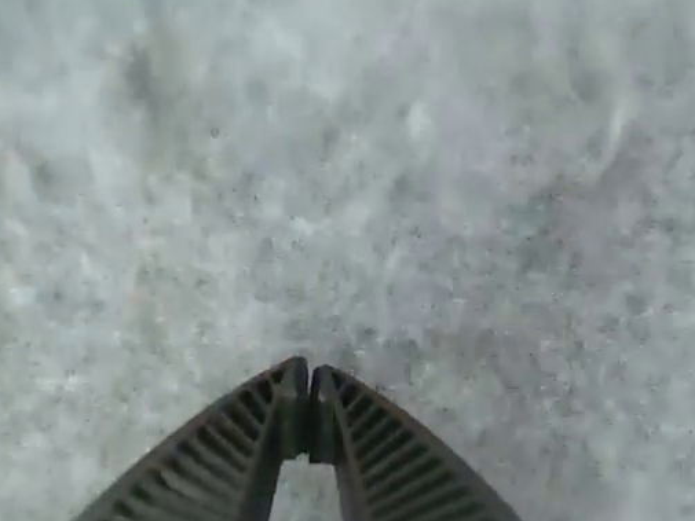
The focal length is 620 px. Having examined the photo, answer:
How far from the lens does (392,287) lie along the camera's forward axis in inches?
5.50

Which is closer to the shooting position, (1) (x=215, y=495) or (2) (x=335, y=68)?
(1) (x=215, y=495)

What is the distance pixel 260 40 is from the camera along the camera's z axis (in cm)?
14.4

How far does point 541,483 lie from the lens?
0.449 ft

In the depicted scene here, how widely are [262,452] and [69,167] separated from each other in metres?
0.078

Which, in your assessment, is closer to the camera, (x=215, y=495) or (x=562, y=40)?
(x=215, y=495)

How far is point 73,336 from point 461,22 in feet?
0.371

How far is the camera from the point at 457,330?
5.50 inches

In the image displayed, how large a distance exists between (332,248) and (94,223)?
52 millimetres

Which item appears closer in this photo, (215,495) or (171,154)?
(215,495)

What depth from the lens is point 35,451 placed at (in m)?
0.128

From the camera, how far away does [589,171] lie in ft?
0.486

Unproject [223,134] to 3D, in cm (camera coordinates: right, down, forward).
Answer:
(-2.8, -2.8, 14.1)

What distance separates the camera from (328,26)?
0.480 ft

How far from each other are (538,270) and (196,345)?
0.260 feet

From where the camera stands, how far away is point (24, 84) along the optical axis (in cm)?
13.7

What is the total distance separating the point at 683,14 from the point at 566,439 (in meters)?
0.109

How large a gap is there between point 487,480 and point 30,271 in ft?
0.356

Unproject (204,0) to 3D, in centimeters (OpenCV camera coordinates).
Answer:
(-3.2, -5.9, 14.4)

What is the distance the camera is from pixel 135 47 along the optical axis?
14.1 centimetres

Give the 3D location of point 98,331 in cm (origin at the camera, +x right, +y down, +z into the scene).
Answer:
(-5.3, 1.5, 13.2)
